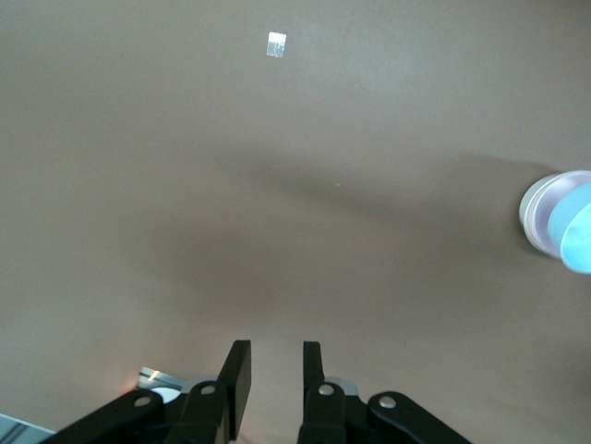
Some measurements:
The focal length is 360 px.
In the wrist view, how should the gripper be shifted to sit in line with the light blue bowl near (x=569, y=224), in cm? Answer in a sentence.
In its own frame, the gripper should go toward the light blue bowl by 33.3 cm right and 4.1 cm up.
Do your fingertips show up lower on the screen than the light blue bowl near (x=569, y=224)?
Yes.
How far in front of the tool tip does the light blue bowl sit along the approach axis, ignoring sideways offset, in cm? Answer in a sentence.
The gripper's remaining advance to be level with the light blue bowl is 26.3 cm.
